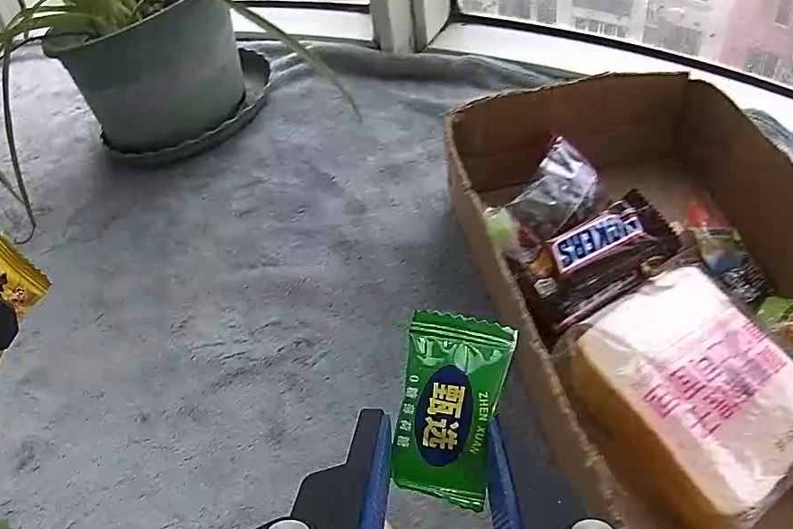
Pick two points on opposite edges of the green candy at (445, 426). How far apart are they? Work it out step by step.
Physical size: about 4.1 cm
Edges: (432, 495), (466, 317)
Size in pixels = sqrt((466 - 432)^2 + (495 - 317)^2) = 181 px
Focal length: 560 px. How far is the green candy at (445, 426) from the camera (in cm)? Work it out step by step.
Depth = focal length * physical size / size in pixels = 560 * 4.1 / 181 = 12.7 cm
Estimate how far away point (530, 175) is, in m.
0.321
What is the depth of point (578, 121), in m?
0.304
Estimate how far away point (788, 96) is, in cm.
35.2
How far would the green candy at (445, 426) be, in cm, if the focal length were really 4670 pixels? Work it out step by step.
Depth = focal length * physical size / size in pixels = 4670 * 4.1 / 181 = 105.8 cm
